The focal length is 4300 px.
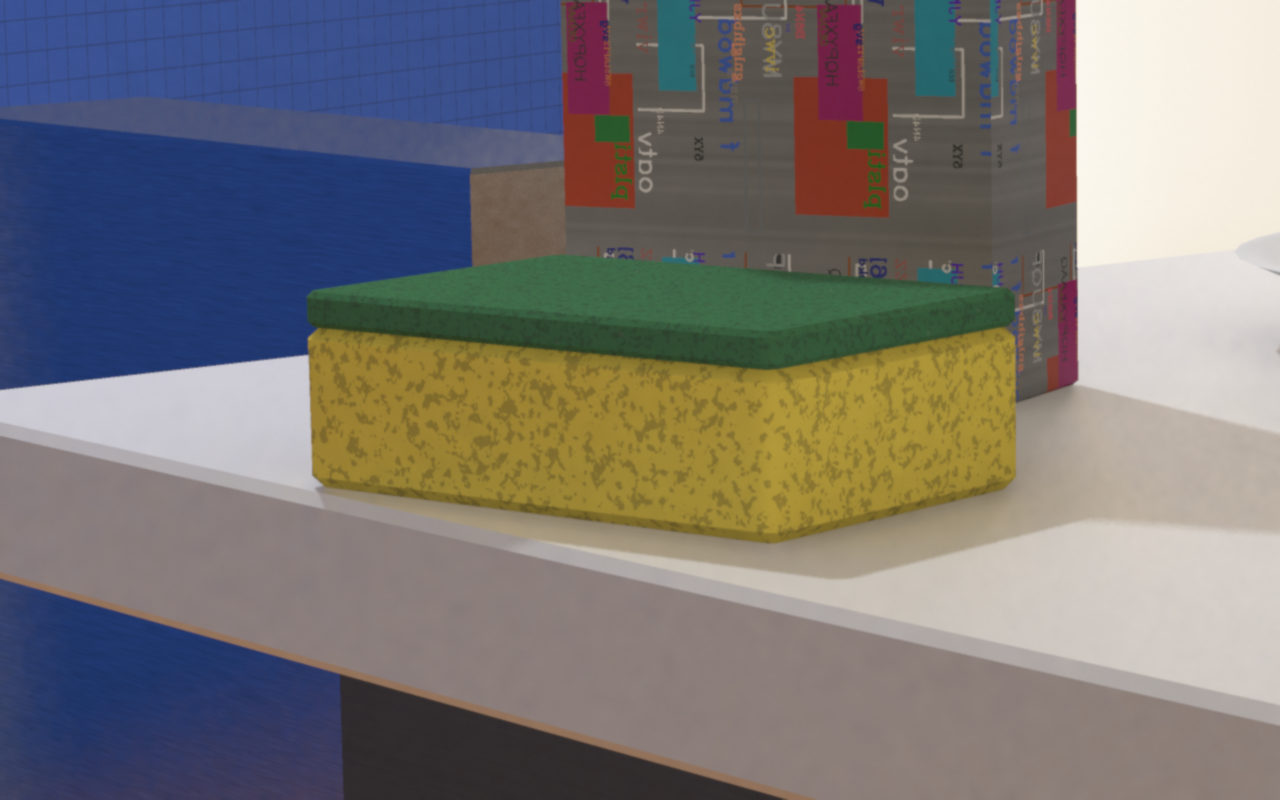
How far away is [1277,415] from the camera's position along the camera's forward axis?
0.778 m

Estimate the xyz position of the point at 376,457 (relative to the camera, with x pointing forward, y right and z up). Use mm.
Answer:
(709, -43, -9)

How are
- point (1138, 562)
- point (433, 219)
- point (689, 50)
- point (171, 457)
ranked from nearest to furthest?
point (1138, 562) < point (171, 457) < point (689, 50) < point (433, 219)

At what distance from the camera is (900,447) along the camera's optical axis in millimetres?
678

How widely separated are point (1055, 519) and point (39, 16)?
3.750m

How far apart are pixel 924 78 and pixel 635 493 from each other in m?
0.145

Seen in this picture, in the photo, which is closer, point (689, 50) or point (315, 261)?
point (689, 50)

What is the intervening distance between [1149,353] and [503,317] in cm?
21.6

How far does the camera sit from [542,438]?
684 mm

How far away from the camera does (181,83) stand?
4.552 m

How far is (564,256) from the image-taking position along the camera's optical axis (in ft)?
2.492

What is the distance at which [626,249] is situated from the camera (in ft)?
2.699

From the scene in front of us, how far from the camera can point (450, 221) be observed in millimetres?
2983

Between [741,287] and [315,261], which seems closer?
[741,287]

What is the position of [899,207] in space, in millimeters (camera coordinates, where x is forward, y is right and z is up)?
(793, 48, 35)

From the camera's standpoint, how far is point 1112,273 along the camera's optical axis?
3.281 ft

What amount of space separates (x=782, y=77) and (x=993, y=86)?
43mm

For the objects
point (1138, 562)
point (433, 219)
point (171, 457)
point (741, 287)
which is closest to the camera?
point (1138, 562)

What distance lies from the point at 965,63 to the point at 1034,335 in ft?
0.181

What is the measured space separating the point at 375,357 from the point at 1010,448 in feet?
0.344

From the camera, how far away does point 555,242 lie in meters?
3.008

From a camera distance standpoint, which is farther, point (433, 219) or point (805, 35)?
point (433, 219)

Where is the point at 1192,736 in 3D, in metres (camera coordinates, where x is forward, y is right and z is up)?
(0.550, 0.071, -0.043)
